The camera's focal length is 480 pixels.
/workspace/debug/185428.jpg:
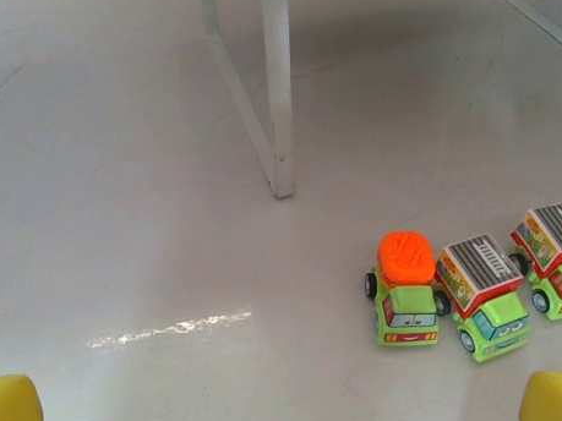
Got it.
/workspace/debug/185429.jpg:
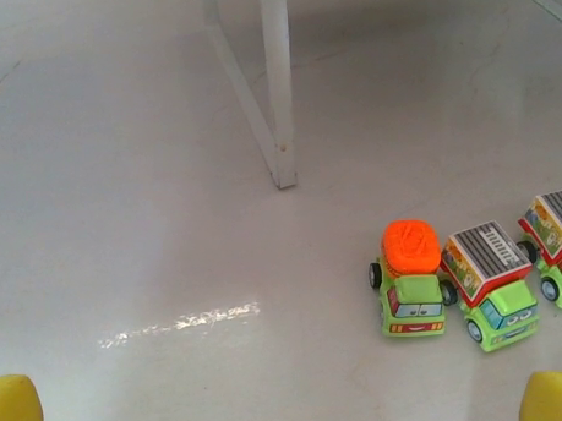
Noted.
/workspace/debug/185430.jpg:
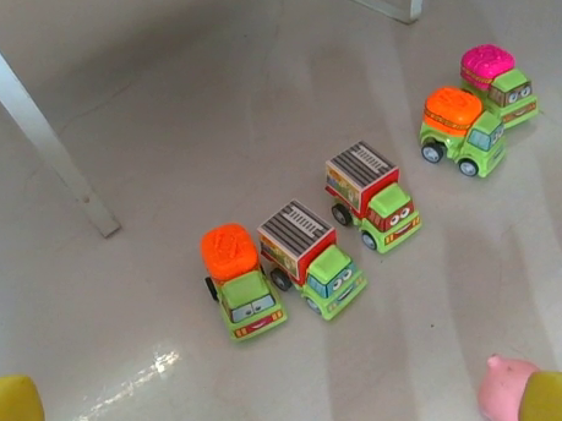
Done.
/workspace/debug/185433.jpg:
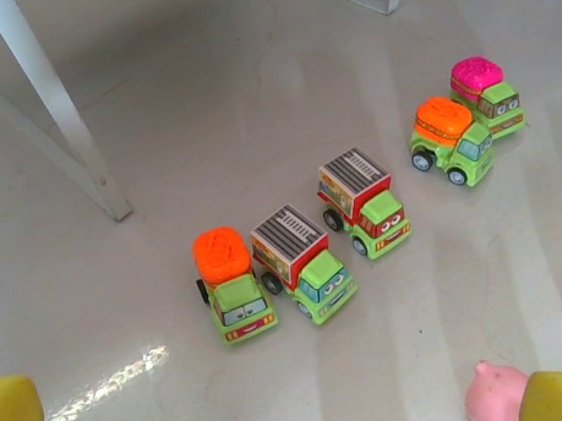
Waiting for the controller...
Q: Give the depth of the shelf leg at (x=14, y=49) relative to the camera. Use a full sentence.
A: The z-distance from the camera to the shelf leg at (x=14, y=49) is 20.3 centimetres.
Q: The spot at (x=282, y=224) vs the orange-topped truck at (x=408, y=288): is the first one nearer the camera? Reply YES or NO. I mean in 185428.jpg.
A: NO
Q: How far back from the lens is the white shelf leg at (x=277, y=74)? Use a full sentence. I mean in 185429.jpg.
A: The white shelf leg at (x=277, y=74) appears at a camera distance of 23.7 centimetres.
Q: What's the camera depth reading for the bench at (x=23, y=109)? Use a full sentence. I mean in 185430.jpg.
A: The bench at (x=23, y=109) sits 21.6 centimetres from the camera.
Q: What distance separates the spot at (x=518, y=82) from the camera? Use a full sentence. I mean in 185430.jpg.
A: Looking through the camera, the spot at (x=518, y=82) is about 28.4 centimetres away.
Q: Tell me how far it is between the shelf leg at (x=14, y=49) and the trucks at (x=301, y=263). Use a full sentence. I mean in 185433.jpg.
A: A straight line from the shelf leg at (x=14, y=49) to the trucks at (x=301, y=263) would be 15.7 centimetres long.
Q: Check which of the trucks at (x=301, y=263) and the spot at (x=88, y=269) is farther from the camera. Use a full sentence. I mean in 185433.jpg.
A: Measured from the camera, the farther of the trucks at (x=301, y=263) and the spot at (x=88, y=269) is the spot at (x=88, y=269).
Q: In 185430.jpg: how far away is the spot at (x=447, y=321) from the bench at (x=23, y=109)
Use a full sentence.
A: The distance of the bench at (x=23, y=109) from the spot at (x=447, y=321) is about 22.1 centimetres.
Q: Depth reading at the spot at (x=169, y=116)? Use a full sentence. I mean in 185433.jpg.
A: From where the picture was taken, the spot at (x=169, y=116) is about 35.0 centimetres away.
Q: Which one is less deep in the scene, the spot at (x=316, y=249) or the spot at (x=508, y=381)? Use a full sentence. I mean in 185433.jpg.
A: Weighing the spot at (x=316, y=249) against the spot at (x=508, y=381) for camera distance, the nearer is the spot at (x=508, y=381).
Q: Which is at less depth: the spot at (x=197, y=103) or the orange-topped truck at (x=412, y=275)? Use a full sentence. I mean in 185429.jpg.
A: Between the spot at (x=197, y=103) and the orange-topped truck at (x=412, y=275), the one more in the foreground is the orange-topped truck at (x=412, y=275).
